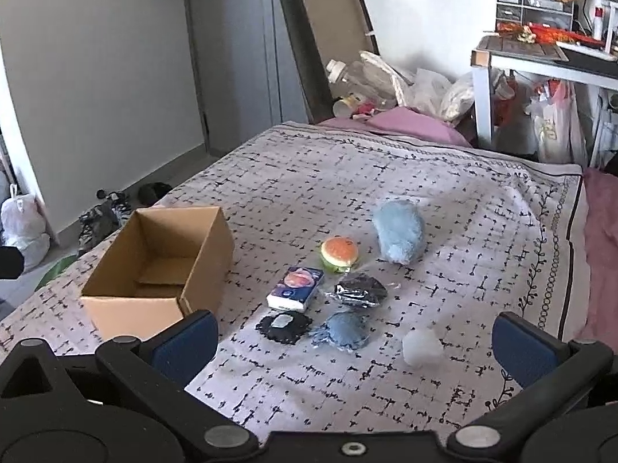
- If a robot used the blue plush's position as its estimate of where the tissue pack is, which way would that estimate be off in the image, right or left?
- right
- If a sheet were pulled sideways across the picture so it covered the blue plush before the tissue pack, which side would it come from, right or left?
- right
